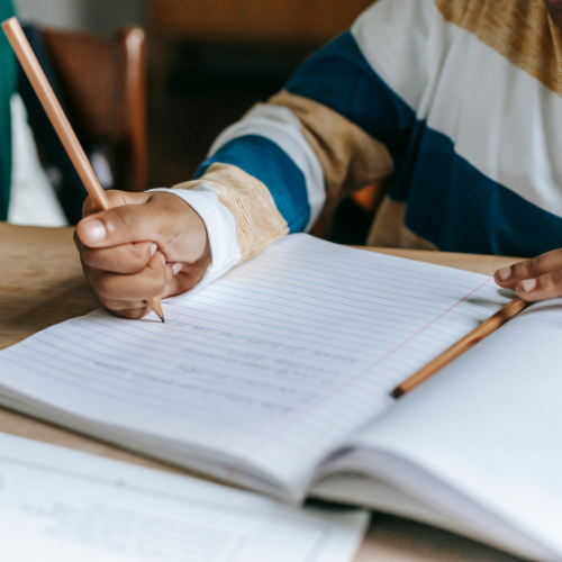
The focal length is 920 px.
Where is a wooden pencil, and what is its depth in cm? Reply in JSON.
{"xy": [461, 346], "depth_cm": 48.2}
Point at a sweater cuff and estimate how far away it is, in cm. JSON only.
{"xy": [214, 229], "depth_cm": 56.2}
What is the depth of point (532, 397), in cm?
42.7
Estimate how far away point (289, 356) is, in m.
0.473
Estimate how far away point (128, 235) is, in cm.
50.5
